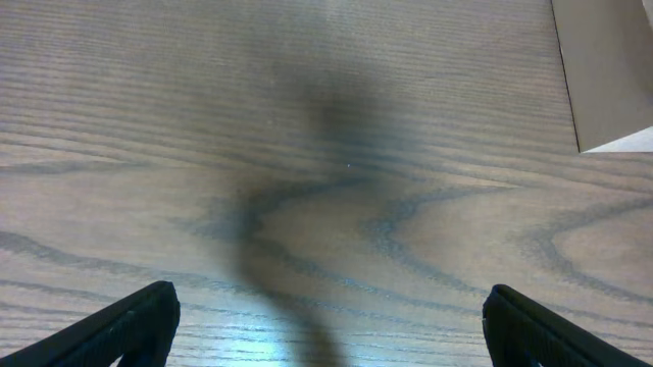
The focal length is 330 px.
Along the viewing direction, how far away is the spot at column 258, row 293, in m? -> Around 0.206 m.
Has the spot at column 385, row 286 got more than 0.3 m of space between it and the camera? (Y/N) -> N
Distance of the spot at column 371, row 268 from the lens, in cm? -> Maybe 21.2 cm.
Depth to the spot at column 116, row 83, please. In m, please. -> The camera is 0.230 m from the spot at column 116, row 83.
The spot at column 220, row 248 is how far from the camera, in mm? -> Looks like 211 mm.
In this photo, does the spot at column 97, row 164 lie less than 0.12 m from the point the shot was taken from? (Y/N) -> N
